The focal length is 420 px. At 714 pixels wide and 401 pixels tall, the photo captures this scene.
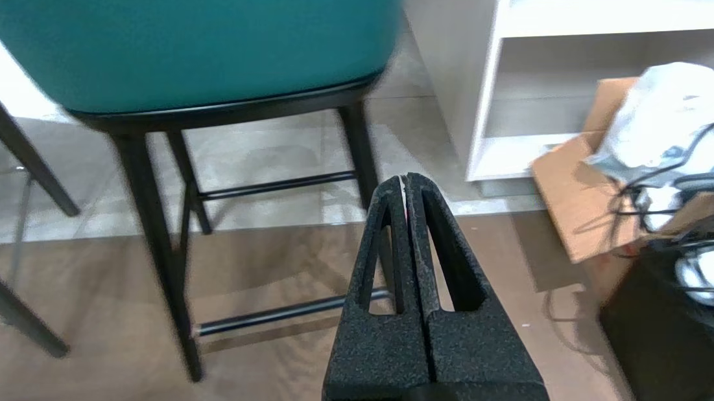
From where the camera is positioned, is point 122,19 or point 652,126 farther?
point 652,126

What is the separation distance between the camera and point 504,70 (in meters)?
1.198

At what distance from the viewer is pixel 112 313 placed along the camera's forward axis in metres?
0.898

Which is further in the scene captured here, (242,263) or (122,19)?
(242,263)

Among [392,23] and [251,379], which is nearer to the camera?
[392,23]

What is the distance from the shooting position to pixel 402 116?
55.39 inches

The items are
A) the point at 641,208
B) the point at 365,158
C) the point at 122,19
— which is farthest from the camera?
the point at 641,208

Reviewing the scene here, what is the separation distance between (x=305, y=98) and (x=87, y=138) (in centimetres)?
124.7

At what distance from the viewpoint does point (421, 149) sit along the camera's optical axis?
1.264m

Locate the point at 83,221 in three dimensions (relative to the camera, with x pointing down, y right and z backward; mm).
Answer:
(54, -705, -1103)

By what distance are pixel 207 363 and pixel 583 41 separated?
1.230 metres

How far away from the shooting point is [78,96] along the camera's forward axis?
0.388 m

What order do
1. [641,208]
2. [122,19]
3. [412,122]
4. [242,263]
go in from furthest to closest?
[412,122], [242,263], [641,208], [122,19]

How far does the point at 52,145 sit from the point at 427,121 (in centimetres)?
120.1

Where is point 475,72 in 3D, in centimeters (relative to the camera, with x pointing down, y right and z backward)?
(-27.1, 25.0, -87.4)

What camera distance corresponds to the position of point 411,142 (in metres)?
1.294

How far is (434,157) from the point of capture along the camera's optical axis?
4.064ft

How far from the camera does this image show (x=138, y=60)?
1.193 ft

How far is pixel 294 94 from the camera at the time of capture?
1.415 feet

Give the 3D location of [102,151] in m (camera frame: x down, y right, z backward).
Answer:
(-0.151, -0.786, -1.320)

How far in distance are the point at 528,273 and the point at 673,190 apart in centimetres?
32.1

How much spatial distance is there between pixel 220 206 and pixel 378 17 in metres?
0.835

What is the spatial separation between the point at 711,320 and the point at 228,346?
796 mm
